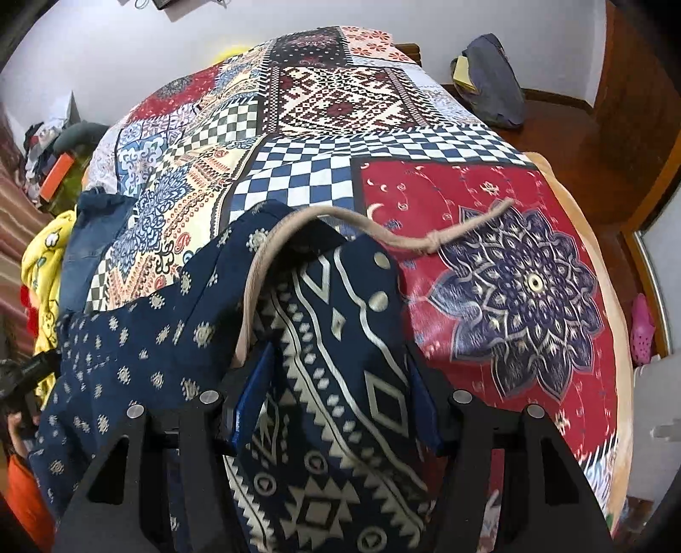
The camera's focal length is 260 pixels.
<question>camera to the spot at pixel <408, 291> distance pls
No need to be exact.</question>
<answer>approx. 12 cm</answer>
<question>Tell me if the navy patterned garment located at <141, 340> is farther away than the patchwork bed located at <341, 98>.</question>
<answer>no</answer>
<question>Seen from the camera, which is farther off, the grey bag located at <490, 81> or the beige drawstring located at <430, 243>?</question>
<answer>the grey bag</answer>
